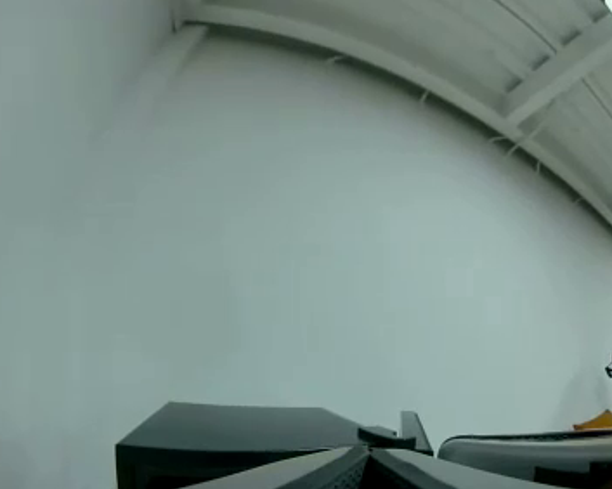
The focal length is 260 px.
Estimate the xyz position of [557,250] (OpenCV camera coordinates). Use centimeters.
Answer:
(171.0, -8.1, 133.7)

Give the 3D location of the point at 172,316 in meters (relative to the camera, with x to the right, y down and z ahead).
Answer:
(-0.431, 0.206, 0.795)

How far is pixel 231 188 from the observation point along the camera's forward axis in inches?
39.82

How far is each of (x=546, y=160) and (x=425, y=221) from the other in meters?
1.42

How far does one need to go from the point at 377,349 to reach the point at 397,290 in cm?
25.8

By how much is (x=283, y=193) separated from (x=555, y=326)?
1702 millimetres

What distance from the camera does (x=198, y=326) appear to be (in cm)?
80.0

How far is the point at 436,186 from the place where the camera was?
125.7 centimetres

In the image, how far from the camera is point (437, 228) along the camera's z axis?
115.4 centimetres

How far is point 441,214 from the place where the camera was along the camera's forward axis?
119.2cm

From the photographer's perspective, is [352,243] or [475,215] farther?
[475,215]

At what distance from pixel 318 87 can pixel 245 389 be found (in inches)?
55.40

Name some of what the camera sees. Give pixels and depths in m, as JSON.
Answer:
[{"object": "fridge", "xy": [226, 437], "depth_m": 0.280}]

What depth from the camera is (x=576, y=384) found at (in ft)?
3.11

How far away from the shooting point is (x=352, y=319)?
35.66 inches

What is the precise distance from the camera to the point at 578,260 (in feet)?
4.48

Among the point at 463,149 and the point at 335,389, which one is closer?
the point at 335,389

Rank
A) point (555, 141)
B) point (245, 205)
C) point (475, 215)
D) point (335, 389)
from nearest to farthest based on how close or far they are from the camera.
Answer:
point (335, 389) < point (245, 205) < point (475, 215) < point (555, 141)
